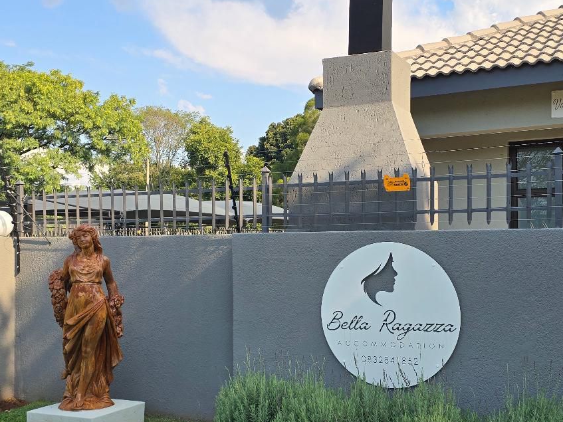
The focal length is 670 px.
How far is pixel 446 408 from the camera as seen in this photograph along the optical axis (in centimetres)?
507

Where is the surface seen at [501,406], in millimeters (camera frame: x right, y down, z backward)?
(1777, 1578, -5329)

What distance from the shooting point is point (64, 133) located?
2826cm

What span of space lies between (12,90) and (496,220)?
22.2 metres

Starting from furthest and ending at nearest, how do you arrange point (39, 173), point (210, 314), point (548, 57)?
point (39, 173)
point (548, 57)
point (210, 314)

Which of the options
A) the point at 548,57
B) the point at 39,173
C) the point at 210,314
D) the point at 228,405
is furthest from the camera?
the point at 39,173

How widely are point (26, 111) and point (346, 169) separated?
895 inches

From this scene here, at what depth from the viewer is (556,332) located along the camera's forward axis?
5167 mm

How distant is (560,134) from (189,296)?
6.05 meters

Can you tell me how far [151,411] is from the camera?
7259 mm

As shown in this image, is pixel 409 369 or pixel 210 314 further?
pixel 210 314

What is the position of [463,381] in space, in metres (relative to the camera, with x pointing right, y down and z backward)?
(1.52, 1.42, -5.51)

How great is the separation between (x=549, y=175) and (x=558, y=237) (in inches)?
71.7

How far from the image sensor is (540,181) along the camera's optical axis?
30.3 feet

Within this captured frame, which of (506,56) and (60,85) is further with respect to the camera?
(60,85)

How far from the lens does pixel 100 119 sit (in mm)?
28541

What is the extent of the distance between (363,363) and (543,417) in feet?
5.37

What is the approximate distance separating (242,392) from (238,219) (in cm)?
169

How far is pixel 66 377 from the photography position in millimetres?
6419

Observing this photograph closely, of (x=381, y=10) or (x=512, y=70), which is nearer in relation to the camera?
(x=381, y=10)

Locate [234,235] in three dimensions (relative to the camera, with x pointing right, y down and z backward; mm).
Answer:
(-464, 248, -6722)

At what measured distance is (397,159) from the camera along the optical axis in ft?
22.7

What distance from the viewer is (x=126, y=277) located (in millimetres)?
7530
